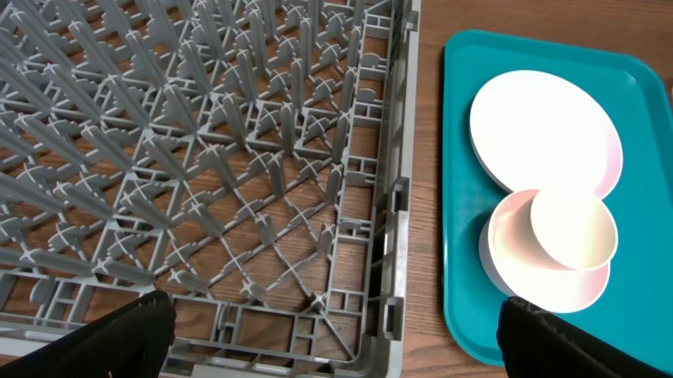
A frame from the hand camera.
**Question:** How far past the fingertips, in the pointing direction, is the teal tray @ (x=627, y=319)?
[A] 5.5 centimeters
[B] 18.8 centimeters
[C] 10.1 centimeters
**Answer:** [B]

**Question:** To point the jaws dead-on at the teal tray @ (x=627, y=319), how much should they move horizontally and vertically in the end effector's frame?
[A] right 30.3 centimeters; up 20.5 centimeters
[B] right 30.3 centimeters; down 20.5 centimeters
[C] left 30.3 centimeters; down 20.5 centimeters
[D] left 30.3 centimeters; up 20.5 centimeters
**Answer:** [B]

